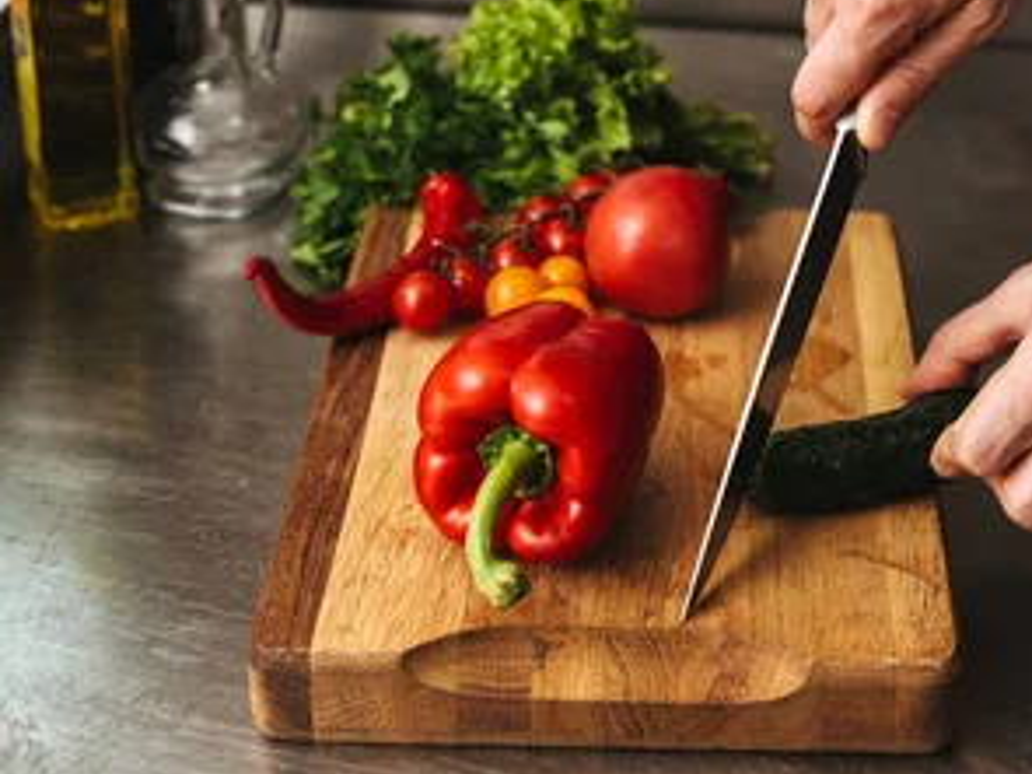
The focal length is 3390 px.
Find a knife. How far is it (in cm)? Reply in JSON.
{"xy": [781, 344], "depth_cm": 127.0}
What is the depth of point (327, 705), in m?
1.213
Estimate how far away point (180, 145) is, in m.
1.534
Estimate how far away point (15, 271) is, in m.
1.486
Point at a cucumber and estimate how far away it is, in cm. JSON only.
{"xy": [855, 460], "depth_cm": 127.2}
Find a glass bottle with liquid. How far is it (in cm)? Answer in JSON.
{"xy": [222, 75], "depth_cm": 154.7}
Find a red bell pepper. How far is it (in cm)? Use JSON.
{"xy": [536, 439], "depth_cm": 123.9}
